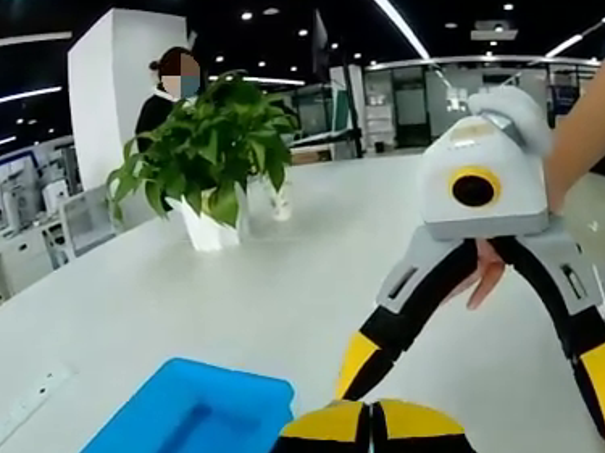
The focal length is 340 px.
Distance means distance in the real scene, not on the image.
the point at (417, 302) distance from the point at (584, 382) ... 4.4 in
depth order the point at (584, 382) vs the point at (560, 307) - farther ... The point at (560, 307)
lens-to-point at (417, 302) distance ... 7.8 in
